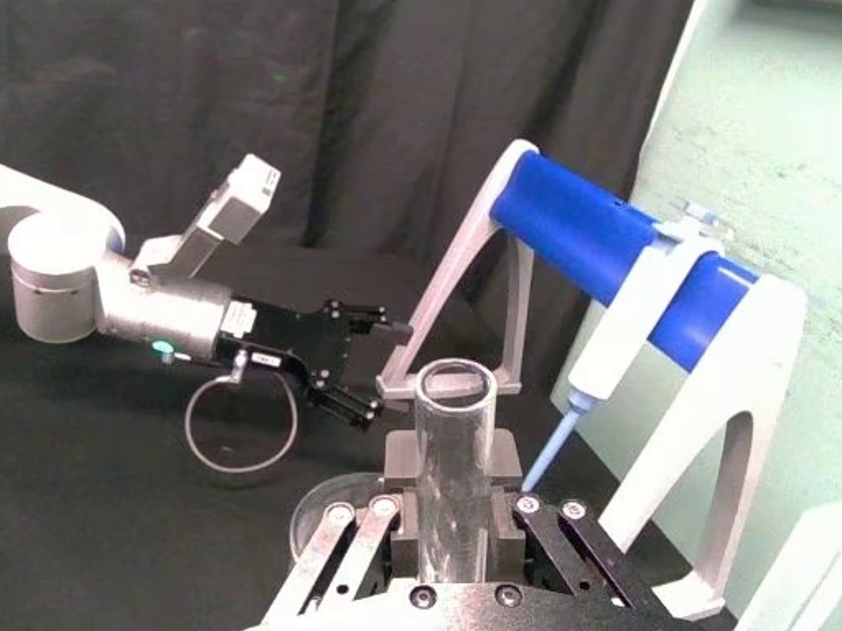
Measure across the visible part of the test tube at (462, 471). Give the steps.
Real size ≈ 1.7 cm
Opposite edges: (417, 471), (488, 471)
Size in pixels = 488 - 417 = 71 px
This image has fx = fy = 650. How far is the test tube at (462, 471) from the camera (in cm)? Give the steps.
Distance from the camera = focal length × real size / size in pixels = 650 × 1.7 / 71 = 15.6 cm
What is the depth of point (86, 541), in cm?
43.1
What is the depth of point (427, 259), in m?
1.05
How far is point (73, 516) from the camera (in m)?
0.45
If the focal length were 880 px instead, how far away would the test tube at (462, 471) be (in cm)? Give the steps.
Distance from the camera = focal length × real size / size in pixels = 880 × 1.7 / 71 = 21.1 cm
